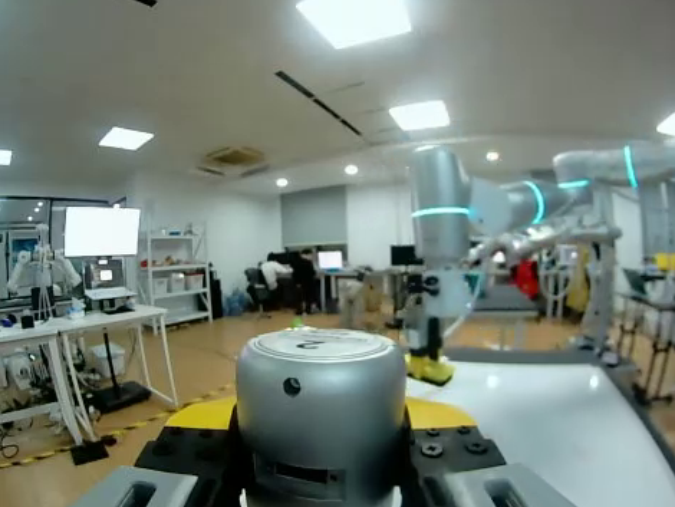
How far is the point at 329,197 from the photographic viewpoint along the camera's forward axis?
554.6 cm

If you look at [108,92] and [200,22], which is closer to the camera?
[200,22]

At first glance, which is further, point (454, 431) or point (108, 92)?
point (108, 92)

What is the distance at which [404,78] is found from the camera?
2431 mm

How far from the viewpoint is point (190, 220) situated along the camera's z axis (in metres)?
4.772

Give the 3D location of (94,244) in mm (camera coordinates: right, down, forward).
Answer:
(-1710, -87, 1646)

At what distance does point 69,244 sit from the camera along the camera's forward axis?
1479 millimetres

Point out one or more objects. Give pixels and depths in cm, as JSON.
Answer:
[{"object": "probe", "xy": [322, 489], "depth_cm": 6.3}]

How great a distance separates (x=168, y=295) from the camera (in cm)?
405.6

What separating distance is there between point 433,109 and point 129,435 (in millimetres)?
3952

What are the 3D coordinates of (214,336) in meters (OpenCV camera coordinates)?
(-1.670, 1.127, 3.802)

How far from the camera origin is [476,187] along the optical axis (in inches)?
19.37

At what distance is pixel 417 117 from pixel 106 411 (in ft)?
13.456

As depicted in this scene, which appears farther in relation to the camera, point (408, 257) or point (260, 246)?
point (260, 246)

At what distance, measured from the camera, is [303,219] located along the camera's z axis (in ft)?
18.814

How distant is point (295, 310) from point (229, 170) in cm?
276.6

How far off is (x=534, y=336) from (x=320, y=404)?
12.712ft

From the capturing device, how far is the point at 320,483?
0.208 ft
